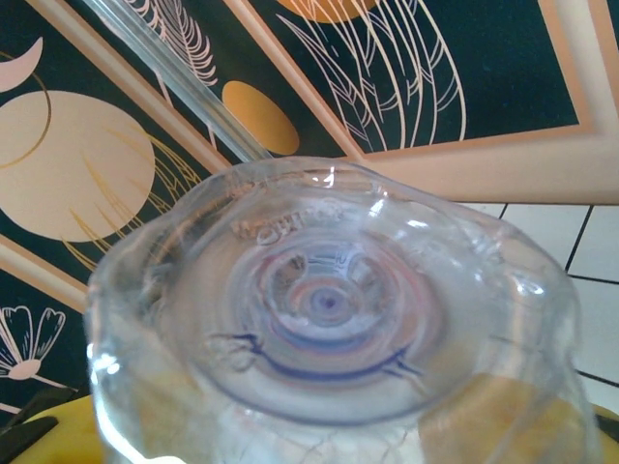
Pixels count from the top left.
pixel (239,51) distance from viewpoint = 583 mm
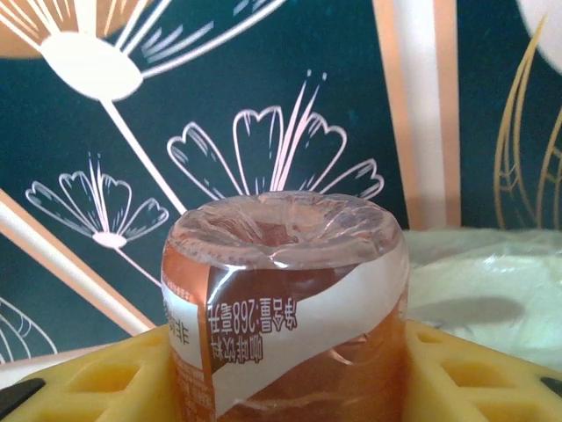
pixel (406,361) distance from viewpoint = 73 mm
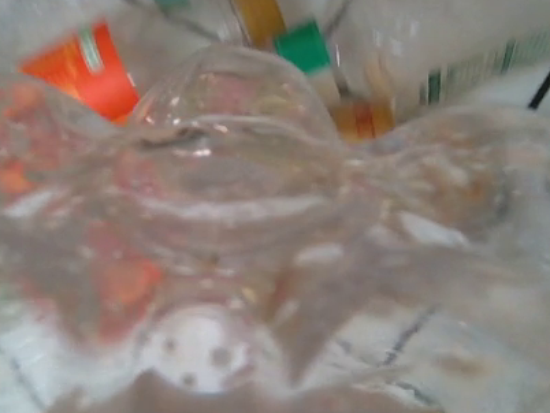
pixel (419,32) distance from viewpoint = 259 mm
